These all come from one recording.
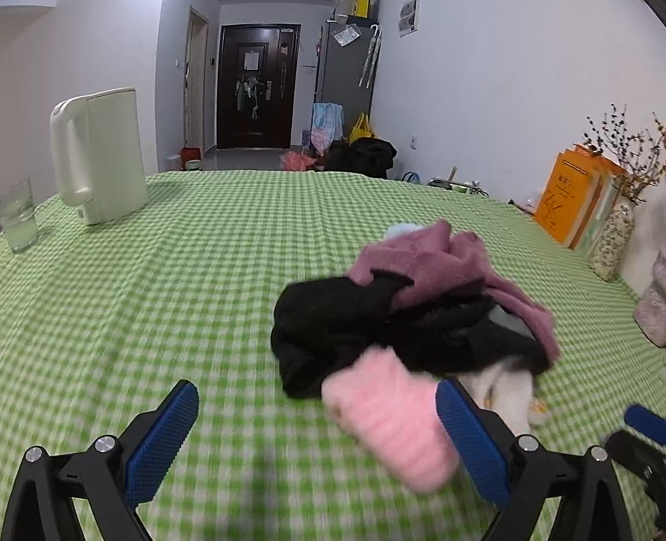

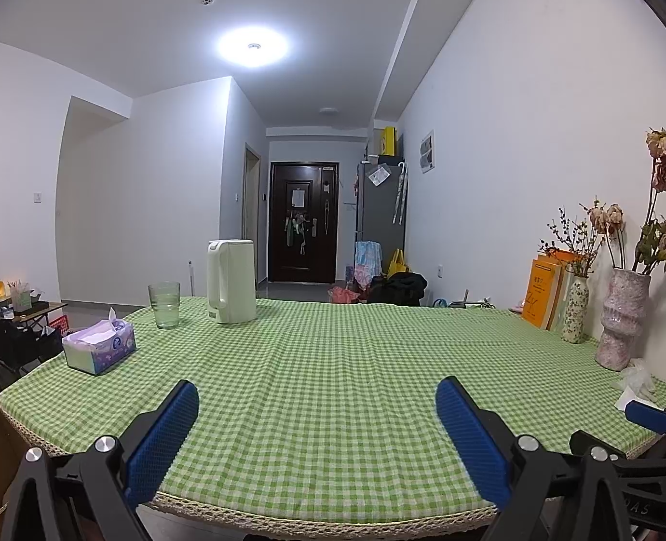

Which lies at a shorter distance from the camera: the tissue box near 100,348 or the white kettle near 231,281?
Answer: the tissue box
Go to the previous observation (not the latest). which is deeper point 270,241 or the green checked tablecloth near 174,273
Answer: point 270,241
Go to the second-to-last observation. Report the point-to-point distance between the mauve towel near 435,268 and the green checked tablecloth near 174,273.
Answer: 9.5 inches
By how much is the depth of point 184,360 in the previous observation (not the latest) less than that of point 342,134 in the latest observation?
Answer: 171.4 inches
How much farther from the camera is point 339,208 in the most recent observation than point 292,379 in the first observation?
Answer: 188.5 inches
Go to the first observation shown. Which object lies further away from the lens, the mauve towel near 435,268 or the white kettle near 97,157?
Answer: the white kettle
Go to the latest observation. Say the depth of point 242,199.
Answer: 139.4 inches
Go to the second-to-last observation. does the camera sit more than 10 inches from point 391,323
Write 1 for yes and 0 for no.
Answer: 0
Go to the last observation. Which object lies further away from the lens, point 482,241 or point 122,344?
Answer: point 482,241
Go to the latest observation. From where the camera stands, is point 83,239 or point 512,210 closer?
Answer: point 512,210
